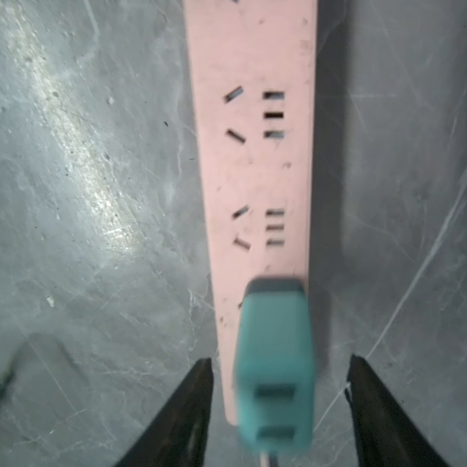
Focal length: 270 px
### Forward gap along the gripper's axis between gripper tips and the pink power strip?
0.042 m in the pointing direction.

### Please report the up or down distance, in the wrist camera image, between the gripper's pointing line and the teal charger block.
Estimate: 0.005 m up.

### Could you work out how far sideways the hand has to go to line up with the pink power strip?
Just about 0.009 m left.

